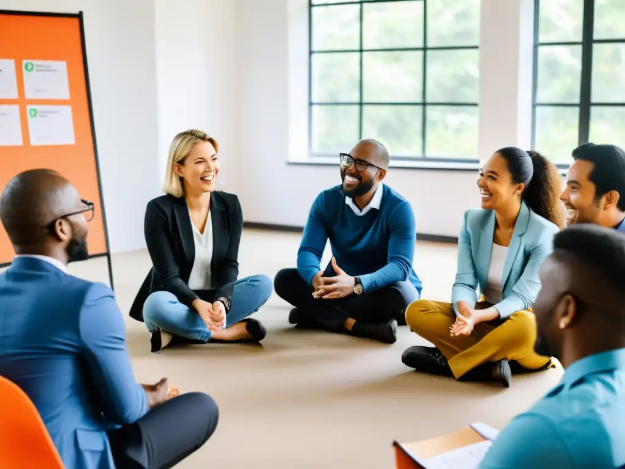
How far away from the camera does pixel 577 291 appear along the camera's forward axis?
128 cm

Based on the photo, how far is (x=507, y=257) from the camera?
345 cm

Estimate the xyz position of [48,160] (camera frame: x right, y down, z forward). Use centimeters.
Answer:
(-173, -48, 532)

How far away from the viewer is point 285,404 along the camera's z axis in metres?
3.19

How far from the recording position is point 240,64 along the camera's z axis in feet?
26.8

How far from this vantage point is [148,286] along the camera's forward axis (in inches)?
159

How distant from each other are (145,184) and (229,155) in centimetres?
136

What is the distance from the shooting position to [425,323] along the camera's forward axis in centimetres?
355

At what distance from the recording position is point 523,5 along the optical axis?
6625 millimetres

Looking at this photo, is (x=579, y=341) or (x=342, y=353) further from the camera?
(x=342, y=353)

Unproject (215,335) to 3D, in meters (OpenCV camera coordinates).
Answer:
(-0.48, 0.50, 4.02)

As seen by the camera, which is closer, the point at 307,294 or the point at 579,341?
the point at 579,341

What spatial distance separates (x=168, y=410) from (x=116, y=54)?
5182 millimetres

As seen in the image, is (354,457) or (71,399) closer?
(71,399)

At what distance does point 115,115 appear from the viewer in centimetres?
679

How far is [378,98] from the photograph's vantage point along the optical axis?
25.6 ft

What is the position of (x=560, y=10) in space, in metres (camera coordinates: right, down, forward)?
(2.06, -1.86, 6.75)

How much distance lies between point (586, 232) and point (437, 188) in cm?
597

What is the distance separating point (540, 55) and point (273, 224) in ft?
9.92

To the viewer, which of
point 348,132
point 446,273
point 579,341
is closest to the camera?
point 579,341

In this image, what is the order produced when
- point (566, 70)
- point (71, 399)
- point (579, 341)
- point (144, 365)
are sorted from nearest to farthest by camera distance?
1. point (579, 341)
2. point (71, 399)
3. point (144, 365)
4. point (566, 70)

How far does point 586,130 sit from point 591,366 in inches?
233

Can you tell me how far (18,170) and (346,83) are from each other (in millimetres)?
3689
